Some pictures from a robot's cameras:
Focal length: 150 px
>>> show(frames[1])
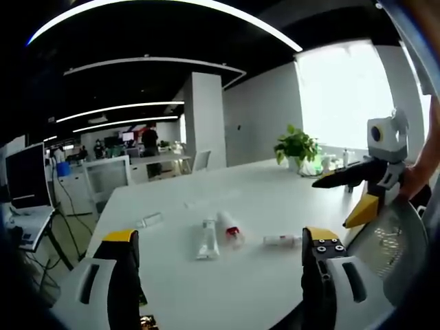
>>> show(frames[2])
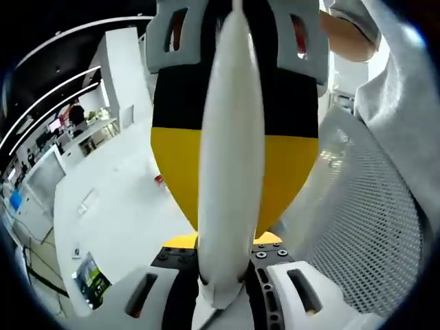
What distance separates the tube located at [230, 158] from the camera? I'd estimate 3.9 cm.
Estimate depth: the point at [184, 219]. It's 28.7 cm away.
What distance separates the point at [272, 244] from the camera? About 8.2 cm.
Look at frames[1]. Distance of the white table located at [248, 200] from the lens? About 65.1 cm from the camera.
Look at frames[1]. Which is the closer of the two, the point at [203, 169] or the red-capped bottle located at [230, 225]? The closer one is the red-capped bottle located at [230, 225].
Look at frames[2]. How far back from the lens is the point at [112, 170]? The camera is 48.7 cm from the point at [112, 170].
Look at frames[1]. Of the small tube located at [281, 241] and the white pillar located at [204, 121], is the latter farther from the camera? yes
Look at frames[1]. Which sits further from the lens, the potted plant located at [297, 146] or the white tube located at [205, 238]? the potted plant
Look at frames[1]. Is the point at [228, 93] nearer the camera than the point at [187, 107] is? no
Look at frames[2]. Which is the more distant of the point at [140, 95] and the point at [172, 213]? The point at [140, 95] is further.
